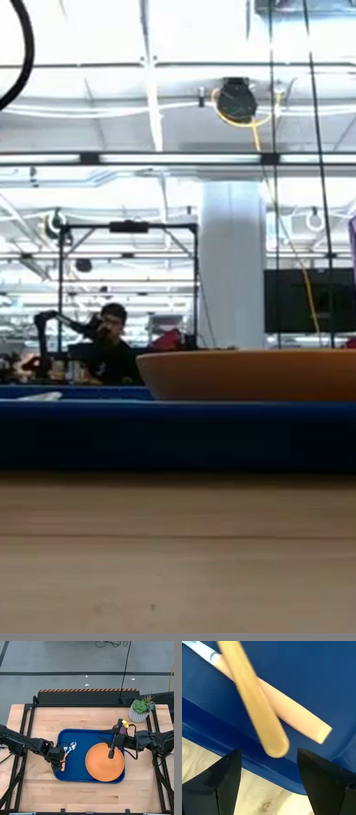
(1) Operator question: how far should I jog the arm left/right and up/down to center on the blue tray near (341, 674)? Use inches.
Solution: The move is 2.7 in right and 2.1 in up.
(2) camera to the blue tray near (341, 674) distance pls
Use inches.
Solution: About 5.7 in from the camera.
